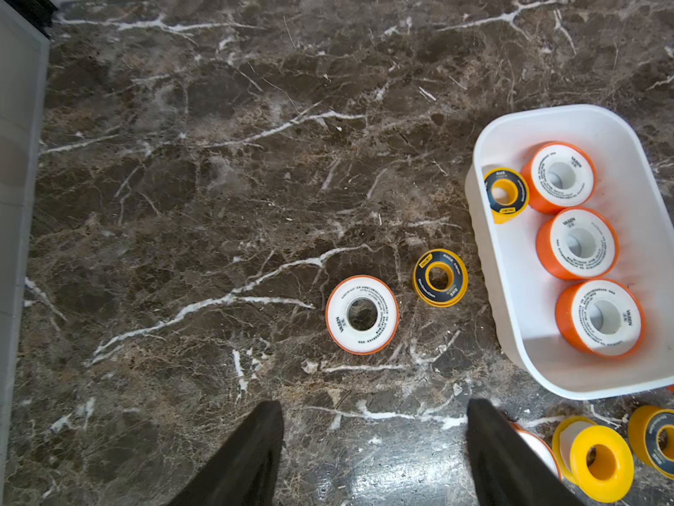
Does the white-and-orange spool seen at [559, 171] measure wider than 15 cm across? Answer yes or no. No.
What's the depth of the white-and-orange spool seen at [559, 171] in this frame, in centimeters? ~31.3 cm.
